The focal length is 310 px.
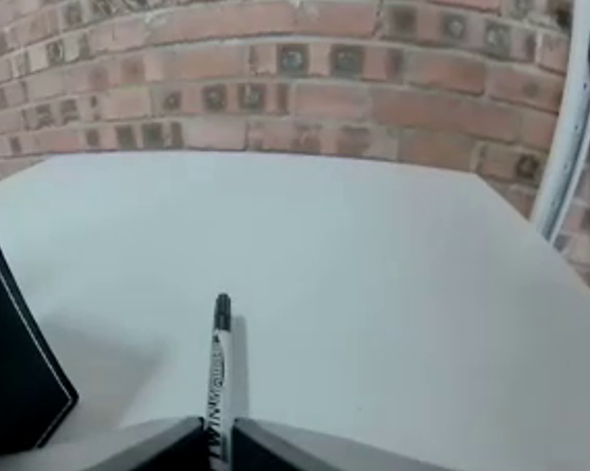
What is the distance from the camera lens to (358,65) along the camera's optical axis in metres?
0.447

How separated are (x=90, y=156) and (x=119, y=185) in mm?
232

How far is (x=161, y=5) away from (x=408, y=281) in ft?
1.739

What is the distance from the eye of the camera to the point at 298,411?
5.37 inches

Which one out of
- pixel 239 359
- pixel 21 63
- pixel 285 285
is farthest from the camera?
pixel 21 63

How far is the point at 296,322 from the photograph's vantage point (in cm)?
18.9

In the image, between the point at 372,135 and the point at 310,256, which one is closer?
the point at 310,256

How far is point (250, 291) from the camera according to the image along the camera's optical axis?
0.689ft

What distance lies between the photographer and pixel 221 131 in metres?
0.510

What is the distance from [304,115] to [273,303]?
1.213ft

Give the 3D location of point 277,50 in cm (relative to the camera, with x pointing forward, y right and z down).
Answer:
(44.5, -1.8, -27.9)

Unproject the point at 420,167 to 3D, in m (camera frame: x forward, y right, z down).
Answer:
(0.496, 0.199, -0.108)

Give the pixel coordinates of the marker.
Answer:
[217, 351]

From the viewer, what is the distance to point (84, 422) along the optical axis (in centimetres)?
11.0

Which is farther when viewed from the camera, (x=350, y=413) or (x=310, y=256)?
(x=310, y=256)

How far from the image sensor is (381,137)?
0.492m

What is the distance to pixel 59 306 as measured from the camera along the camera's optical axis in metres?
0.174

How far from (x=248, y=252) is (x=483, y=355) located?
0.181 meters
